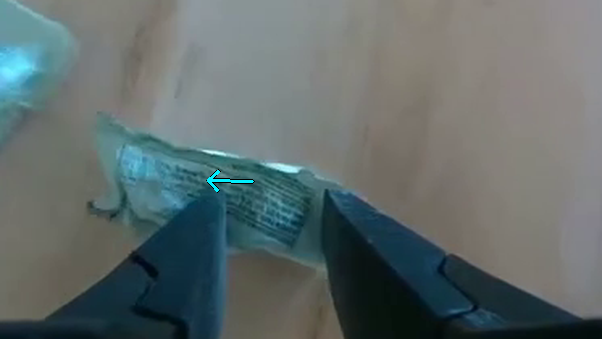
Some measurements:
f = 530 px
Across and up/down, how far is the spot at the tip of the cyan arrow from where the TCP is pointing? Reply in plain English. Needs 0.016 metres left and 0.011 metres up to point at the spot at the tip of the cyan arrow.
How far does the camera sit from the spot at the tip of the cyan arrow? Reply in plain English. 0.101 metres.
